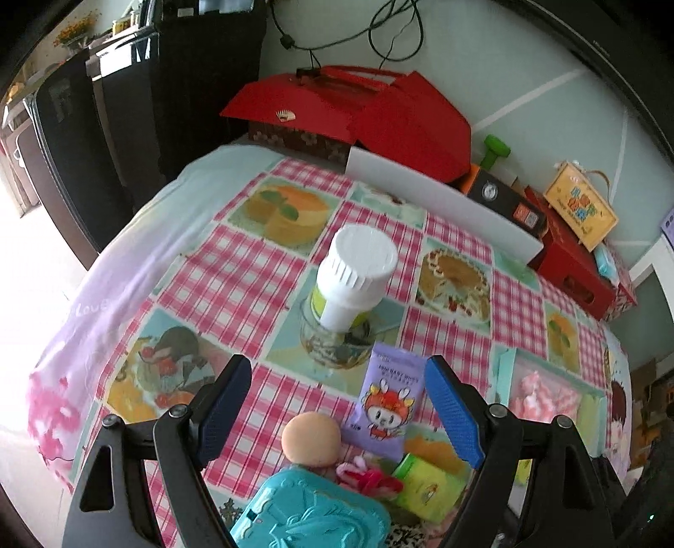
point [541, 231] depth (m) = 0.376
depth to point [433, 318] (m) = 0.281
depth at point [477, 309] (m) = 0.300
camera range to point [532, 148] (m) = 0.460
point [350, 384] or point [296, 280] farther away = point [296, 280]
spatial distance point [220, 153] to point [532, 148] (m) = 0.739
distance from camera to point [220, 153] (m) = 0.368
